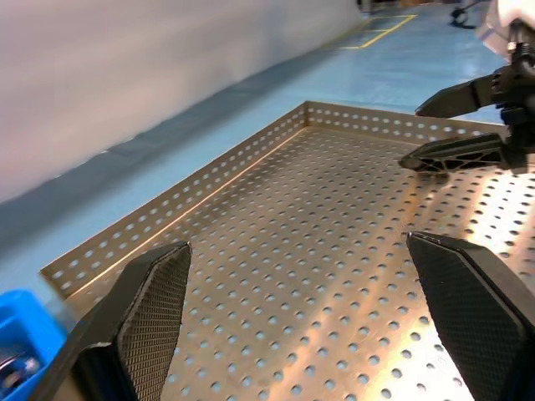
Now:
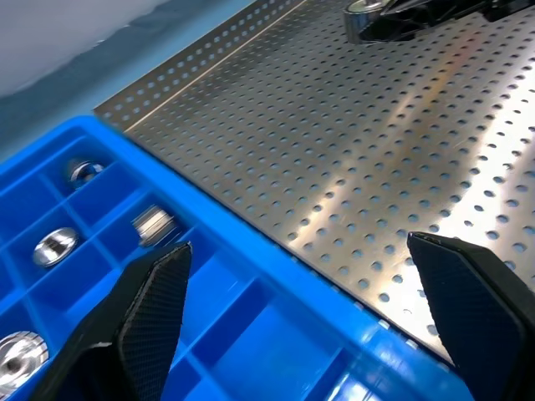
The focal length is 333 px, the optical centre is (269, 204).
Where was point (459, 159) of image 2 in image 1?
hidden
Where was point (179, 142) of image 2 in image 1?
hidden
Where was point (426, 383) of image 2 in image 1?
out of view
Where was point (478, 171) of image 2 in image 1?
hidden
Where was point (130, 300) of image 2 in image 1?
on the gripper
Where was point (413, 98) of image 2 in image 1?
hidden
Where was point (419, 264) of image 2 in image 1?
on the gripper
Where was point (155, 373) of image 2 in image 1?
on the gripper
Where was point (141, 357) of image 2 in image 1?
on the gripper
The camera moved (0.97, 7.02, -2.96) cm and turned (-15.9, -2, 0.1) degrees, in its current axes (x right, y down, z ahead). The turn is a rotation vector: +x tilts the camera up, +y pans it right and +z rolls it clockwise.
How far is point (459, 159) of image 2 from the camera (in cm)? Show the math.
Match in image 1: hidden, so can't triangulate
Depth ≈ 29.5 cm
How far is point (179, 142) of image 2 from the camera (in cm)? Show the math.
Match in image 1: hidden, so can't triangulate
Depth ≈ 41.0 cm
